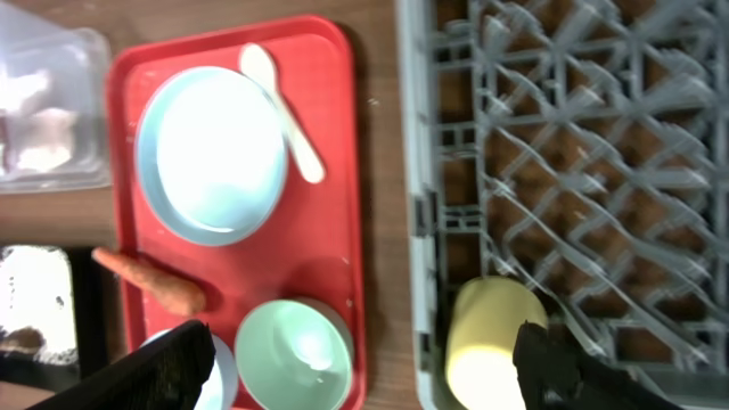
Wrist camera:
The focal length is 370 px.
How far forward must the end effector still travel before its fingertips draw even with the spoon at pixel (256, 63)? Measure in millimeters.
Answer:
323
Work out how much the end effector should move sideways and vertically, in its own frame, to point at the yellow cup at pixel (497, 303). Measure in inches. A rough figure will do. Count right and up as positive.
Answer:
+4, -4
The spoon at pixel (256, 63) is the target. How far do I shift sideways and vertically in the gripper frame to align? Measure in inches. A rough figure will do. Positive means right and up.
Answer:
-4, +2
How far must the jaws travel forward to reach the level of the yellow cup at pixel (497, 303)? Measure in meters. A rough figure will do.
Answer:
0.14
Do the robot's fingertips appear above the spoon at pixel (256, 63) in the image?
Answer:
no
